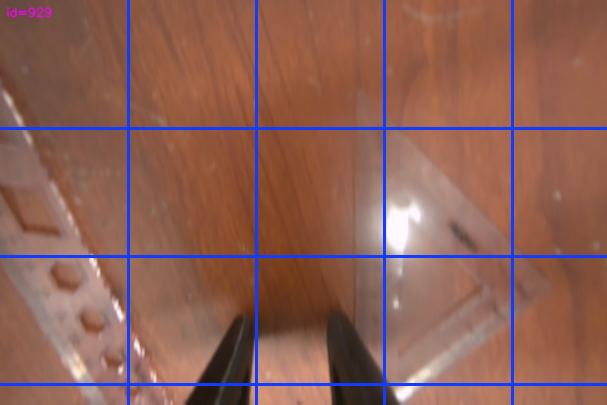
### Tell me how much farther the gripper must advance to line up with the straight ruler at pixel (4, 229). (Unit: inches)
0.5 inches

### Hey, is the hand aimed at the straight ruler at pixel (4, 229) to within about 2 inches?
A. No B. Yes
A

